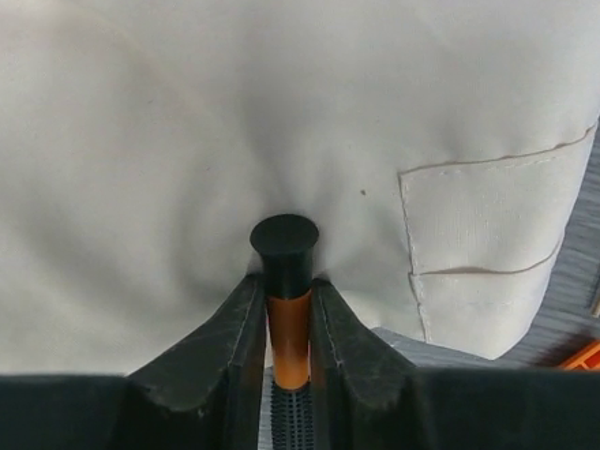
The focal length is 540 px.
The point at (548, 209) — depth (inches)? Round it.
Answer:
Maybe 5 inches.
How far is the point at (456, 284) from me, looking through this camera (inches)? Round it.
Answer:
5 inches, roughly.
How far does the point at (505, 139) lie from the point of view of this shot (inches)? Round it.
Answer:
The point at (505, 139) sits about 5 inches away.
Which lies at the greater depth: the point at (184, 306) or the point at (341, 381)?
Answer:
The point at (184, 306) is more distant.
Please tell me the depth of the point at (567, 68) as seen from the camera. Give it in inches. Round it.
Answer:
Estimated at 4 inches.
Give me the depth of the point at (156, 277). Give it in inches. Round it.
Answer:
I'd say 5 inches.
